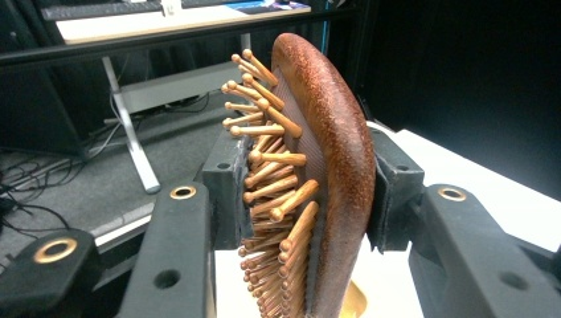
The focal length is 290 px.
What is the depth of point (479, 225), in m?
0.065
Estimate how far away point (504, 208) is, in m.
0.434
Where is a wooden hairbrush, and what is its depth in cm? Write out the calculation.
Location: (308, 195)
Edge pixels: (245, 182), (374, 167)
Size in pixels = sqrt((374 - 245)^2 + (182 - 167)^2) = 130 px
Actual size ≈ 4.0 cm
Distance = focal length * actual size / size in pixels = 290 * 4.0 / 130 = 8.9 cm
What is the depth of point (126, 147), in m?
1.715
